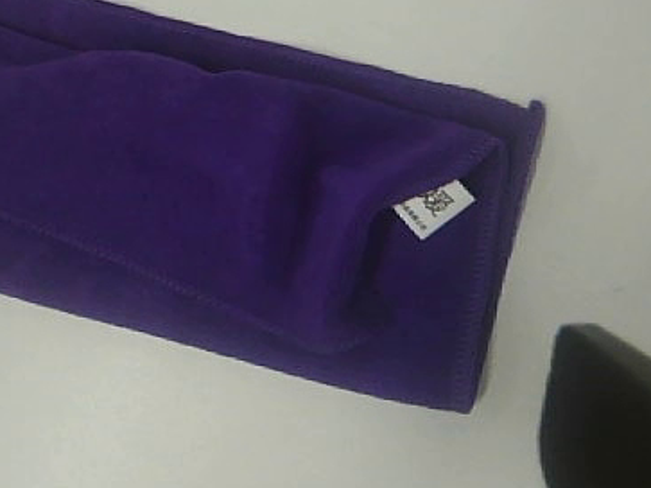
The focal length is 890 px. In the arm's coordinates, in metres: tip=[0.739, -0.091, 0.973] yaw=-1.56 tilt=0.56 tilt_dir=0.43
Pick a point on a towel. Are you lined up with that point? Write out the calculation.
Towel: at (153, 185)
Going straight down, the gripper lands at: (373, 332)
Offset right in the image ≈ -0.083 m
Offset up in the image ≈ 0.055 m
Image right, in the arm's axes = (cos(yaw), sin(yaw)) = (cos(-1.56), sin(-1.56)) = (0.011, -1.000)
Image up, in the arm's axes = (-sin(yaw), cos(yaw)) = (1.000, 0.011)
Move = offset right · image right + offset up · image up = -0.083 · (0.011, -1.000) + 0.055 · (1.000, 0.011) = (0.054, 0.084) m
Goal = tip + move = (0.739, -0.091) + (0.054, 0.084) = (0.793, -0.007) m
Distance to move = √(0.054² + 0.084²) = 0.100 m
Lined up (within 0.02 m)? 0.100 ≥ 0.02, so no
